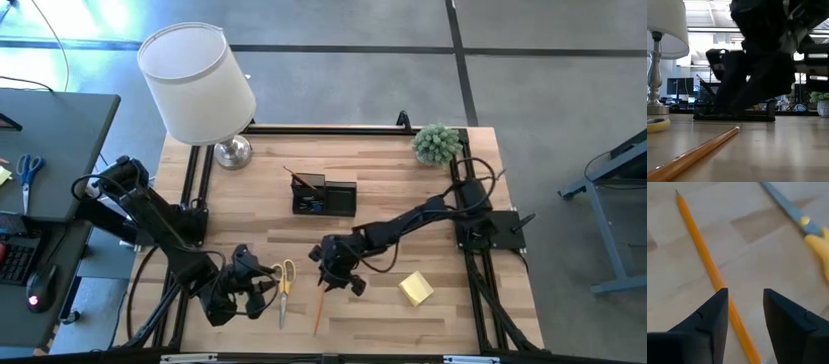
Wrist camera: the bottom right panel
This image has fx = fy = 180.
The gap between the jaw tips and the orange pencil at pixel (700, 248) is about 67 millimetres.
